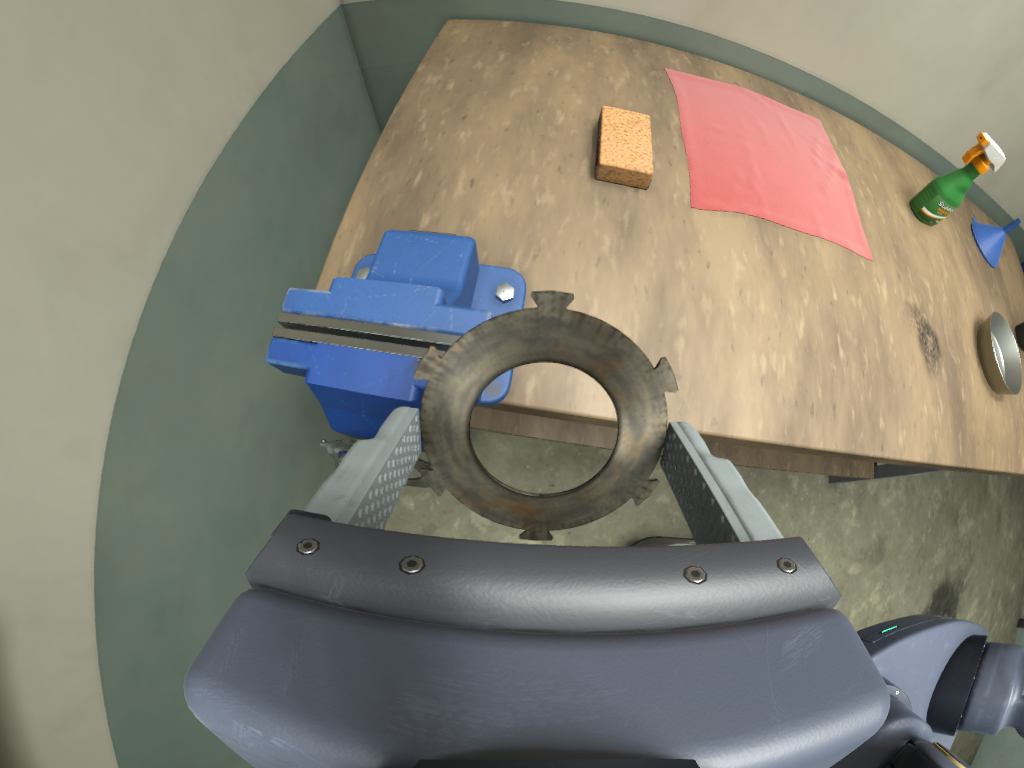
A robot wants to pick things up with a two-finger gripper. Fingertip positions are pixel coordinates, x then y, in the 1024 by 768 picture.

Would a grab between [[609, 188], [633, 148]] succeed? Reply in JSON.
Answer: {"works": false, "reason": "finger_hits_object"}

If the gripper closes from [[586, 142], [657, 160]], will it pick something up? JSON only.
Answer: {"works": true}

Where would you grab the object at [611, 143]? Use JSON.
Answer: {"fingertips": [[588, 144], [655, 157]]}

